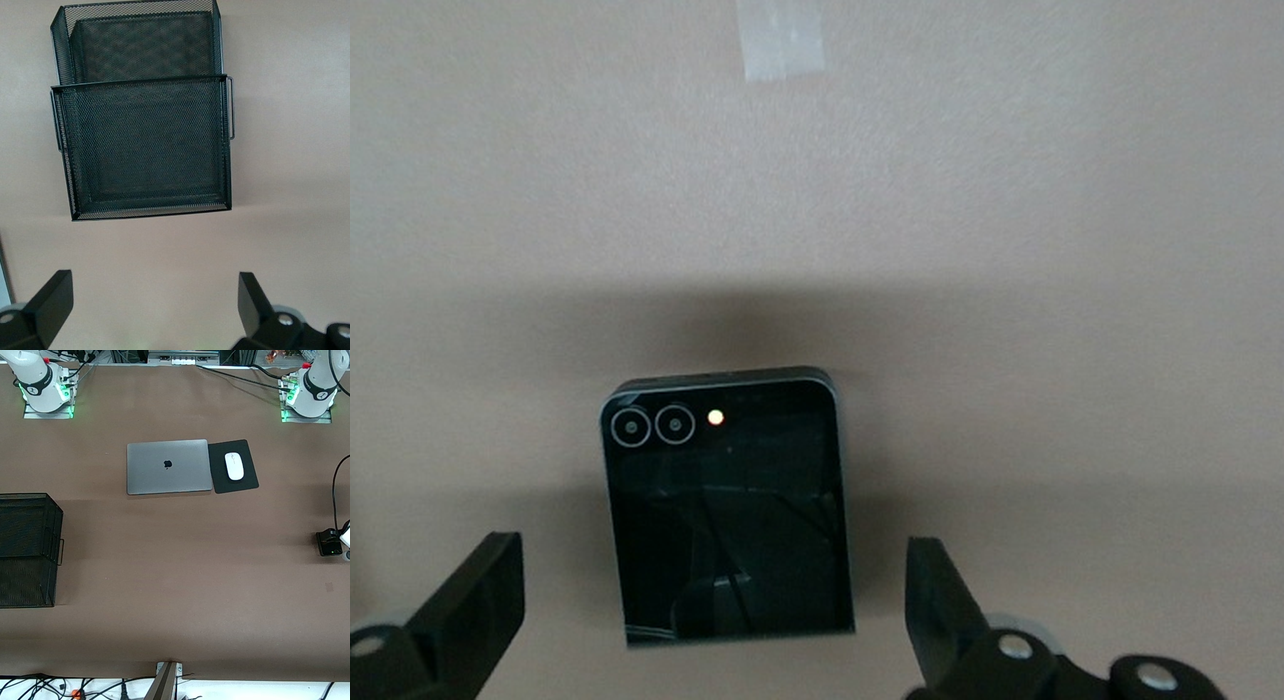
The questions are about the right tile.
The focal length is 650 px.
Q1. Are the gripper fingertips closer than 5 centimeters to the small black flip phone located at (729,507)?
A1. yep

